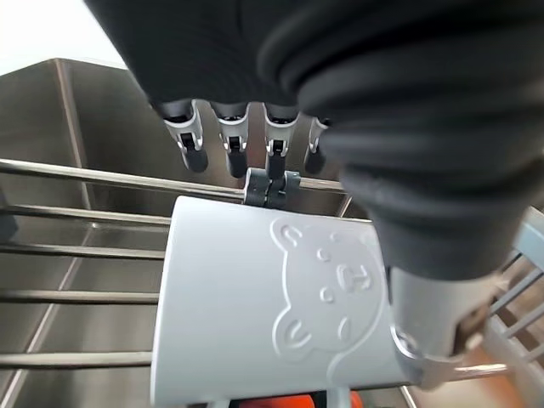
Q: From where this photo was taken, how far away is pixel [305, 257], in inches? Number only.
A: 3.9
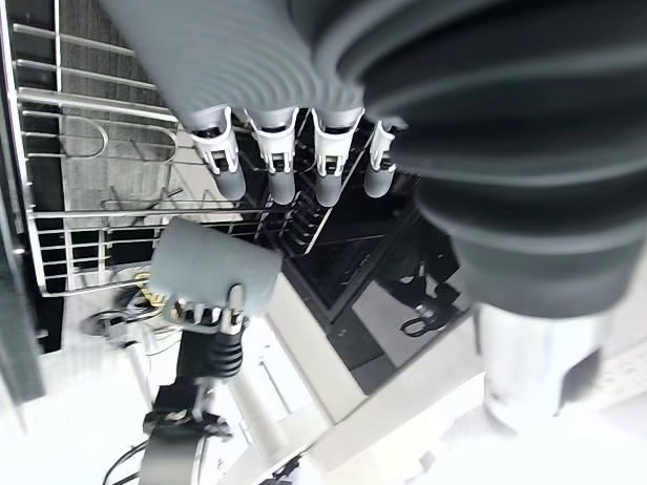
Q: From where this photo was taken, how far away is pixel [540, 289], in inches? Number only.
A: 4.2
